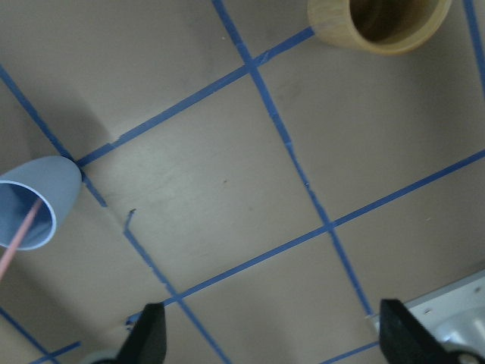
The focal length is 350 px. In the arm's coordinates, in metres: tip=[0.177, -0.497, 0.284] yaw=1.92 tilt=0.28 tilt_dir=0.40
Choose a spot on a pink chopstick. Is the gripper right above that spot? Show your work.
Pink chopstick: at (7, 257)
Going straight down, the gripper lands at: (249, 144)
Error right in the picture ≈ -0.245 m
Error up in the picture ≈ -0.077 m
Picture right, in the arm's axes = (cos(yaw), sin(yaw)) = (cos(1.92), sin(1.92)) = (-0.342, 0.940)
Picture up, in the arm's axes = (-sin(yaw), cos(yaw)) = (-0.940, -0.342)
Move = error right × picture right + error up × picture up = -0.245 × (-0.342, 0.940) + (-0.077) × (-0.940, -0.342) = (0.156, -0.204) m
Target = tip + move = (0.177, -0.497) + (0.156, -0.204) = (0.333, -0.701) m
Distance to move = √(0.156² + (-0.204)²) = 0.257 m
Lined up (within 0.02 m)? 0.257 ≥ 0.02, so no
